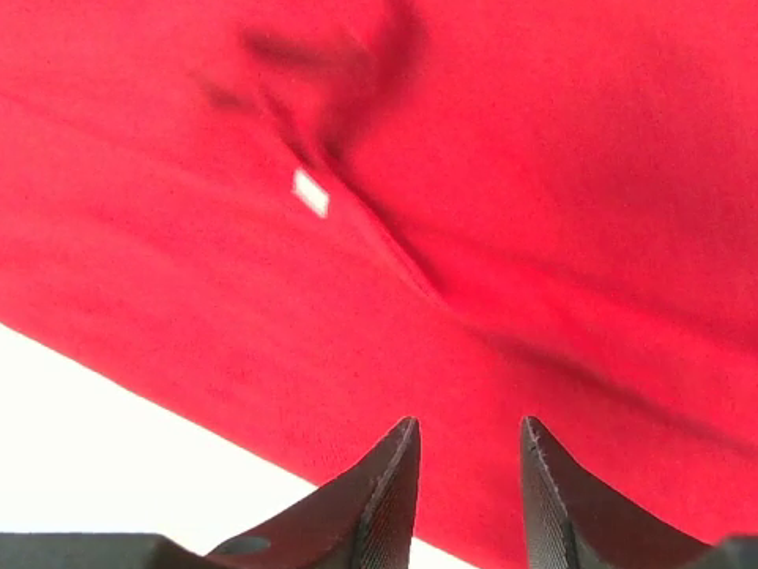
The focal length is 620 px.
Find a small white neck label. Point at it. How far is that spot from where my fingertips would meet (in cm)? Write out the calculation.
Where the fingertips would meet: pixel (467, 433), depth ≈ 14.9 cm
Small white neck label: pixel (306, 189), depth ≈ 20.2 cm
Forward = object depth - fingertip depth = 20.2 - 14.9 = 5.3 cm
Right of the fingertips ≈ -5.3 cm
Down from the fingertips ≈ -7.3 cm
Distance = √(forward² + right² + down²) = √(5.3² + (-5.3)² + (-7.3)²) = 10.5 cm
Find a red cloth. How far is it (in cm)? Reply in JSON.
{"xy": [653, 211], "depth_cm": 16.8}
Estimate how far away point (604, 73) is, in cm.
16.2
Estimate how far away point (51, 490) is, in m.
0.30
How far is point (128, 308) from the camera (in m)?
0.24
